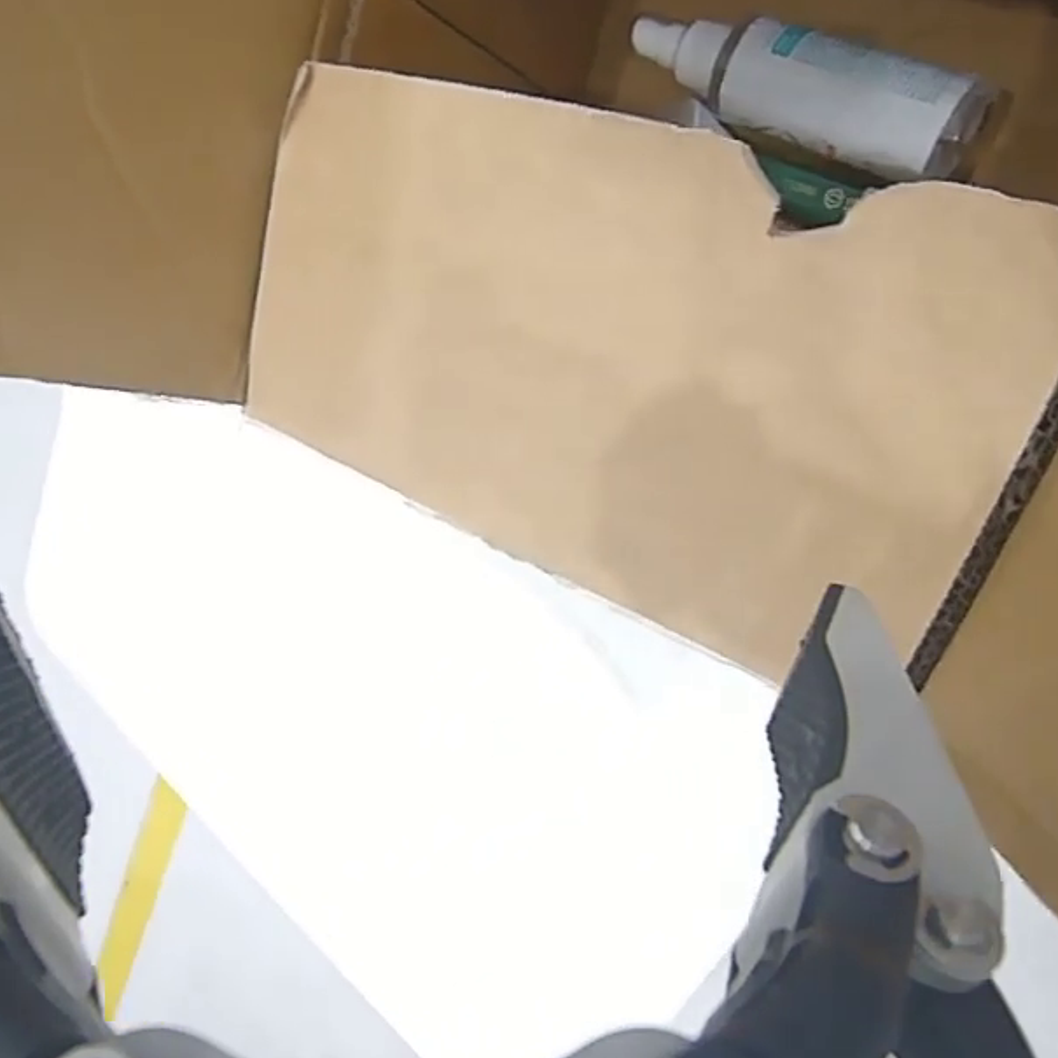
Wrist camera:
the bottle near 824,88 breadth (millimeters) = 39
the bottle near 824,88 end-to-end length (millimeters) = 142
